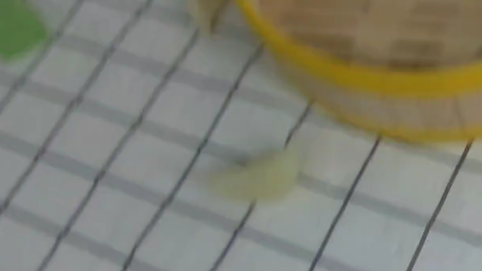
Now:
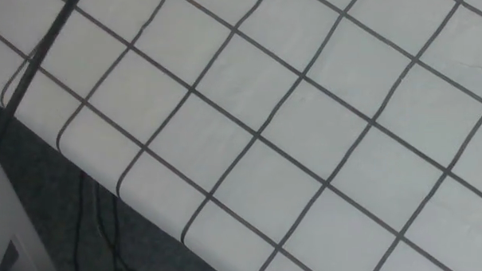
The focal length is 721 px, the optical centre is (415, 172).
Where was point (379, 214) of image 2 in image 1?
out of view
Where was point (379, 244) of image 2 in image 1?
out of view
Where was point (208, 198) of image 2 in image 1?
out of view
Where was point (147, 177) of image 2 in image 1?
out of view
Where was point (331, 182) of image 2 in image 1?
out of view
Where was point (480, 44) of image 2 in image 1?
out of view
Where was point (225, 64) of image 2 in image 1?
out of view
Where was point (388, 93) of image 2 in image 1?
out of view
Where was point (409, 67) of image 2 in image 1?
out of view
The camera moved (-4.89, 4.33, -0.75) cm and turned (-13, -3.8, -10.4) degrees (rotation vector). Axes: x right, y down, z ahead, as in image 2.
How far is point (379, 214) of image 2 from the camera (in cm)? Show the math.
Same point in image 1: out of view, so can't triangulate
Estimated depth: about 36.6 cm
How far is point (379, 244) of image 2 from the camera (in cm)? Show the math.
Same point in image 1: out of view, so can't triangulate
Estimated depth: about 36.2 cm
